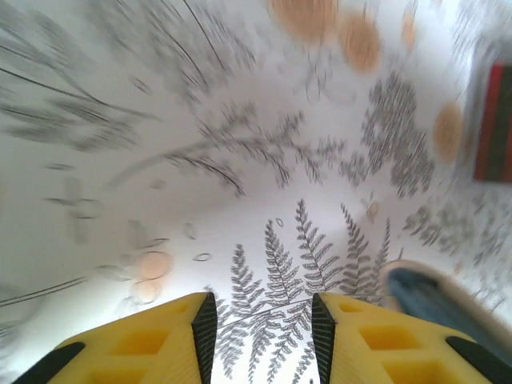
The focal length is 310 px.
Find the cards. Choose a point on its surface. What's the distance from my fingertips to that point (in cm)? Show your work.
Where the fingertips would meet: pixel (264, 306), depth ≈ 9.4 cm
Cards: pixel (492, 123), depth ≈ 21.9 cm
Ahead = object depth − fingertip depth = 21.9 − 9.4 = 12.5 cm
Right of the fingertips ≈ 16.4 cm
Down from the fingertips ≈ -8.3 cm
Distance = √(ahead² + right² + down²) = √(12.5² + 16.4² + (-8.3)²) = 22.2 cm
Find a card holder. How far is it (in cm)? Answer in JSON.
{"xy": [432, 297], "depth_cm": 12.8}
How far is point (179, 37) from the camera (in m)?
0.11
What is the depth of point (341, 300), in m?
0.08
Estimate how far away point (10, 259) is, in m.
0.09
